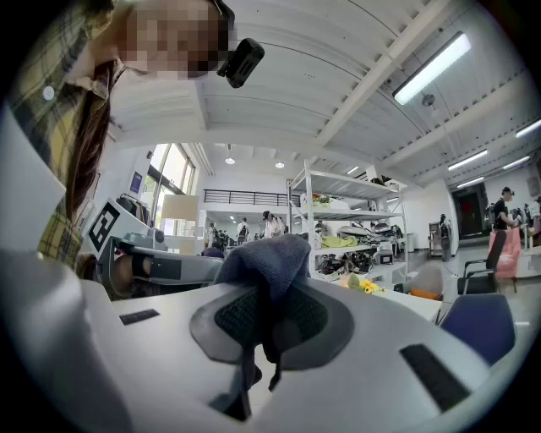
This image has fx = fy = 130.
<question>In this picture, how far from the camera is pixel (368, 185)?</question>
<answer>5.2 feet</answer>
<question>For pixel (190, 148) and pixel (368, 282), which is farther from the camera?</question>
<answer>Pixel (190, 148)</answer>
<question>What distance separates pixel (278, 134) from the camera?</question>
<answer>6.4 feet</answer>
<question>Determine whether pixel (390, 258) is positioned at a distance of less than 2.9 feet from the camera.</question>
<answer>No</answer>
